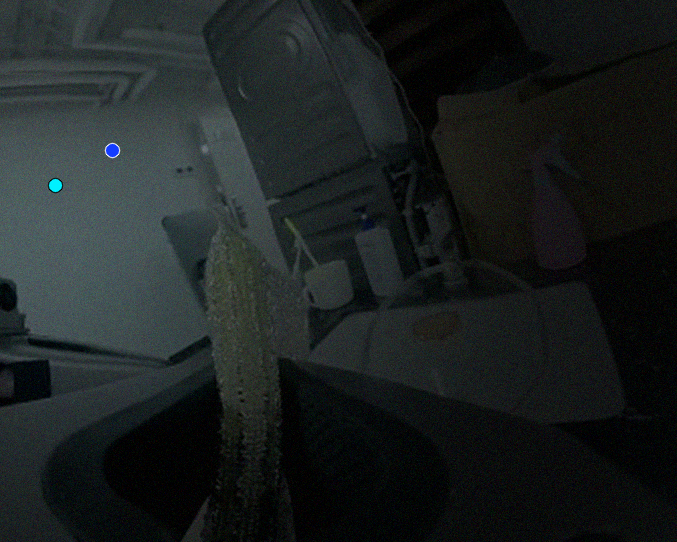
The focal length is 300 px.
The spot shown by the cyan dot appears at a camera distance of 4.6 feet.
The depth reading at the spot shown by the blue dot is 5.8 feet.
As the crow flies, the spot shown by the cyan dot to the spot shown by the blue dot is 1.8 feet.
